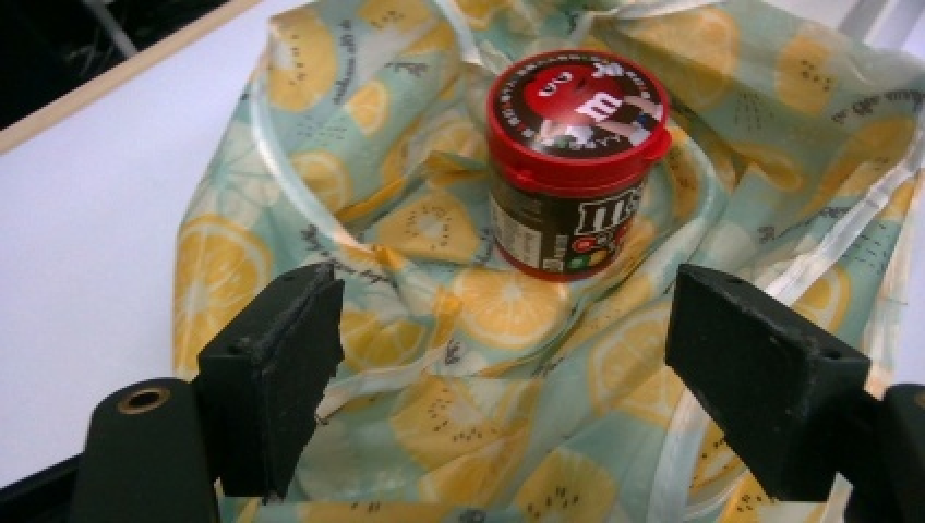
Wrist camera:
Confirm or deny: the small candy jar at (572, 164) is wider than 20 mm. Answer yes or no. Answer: yes
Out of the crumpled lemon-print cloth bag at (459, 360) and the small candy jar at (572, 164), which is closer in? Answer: In this photo, of the crumpled lemon-print cloth bag at (459, 360) and the small candy jar at (572, 164), the one closer to the camera is the small candy jar.
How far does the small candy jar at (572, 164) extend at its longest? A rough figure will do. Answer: The actual length of the small candy jar at (572, 164) is close to 9 cm.
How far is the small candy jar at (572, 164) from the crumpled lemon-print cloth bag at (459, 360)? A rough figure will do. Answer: Taking depth into account, the small candy jar at (572, 164) and the crumpled lemon-print cloth bag at (459, 360) are 9 cm apart.
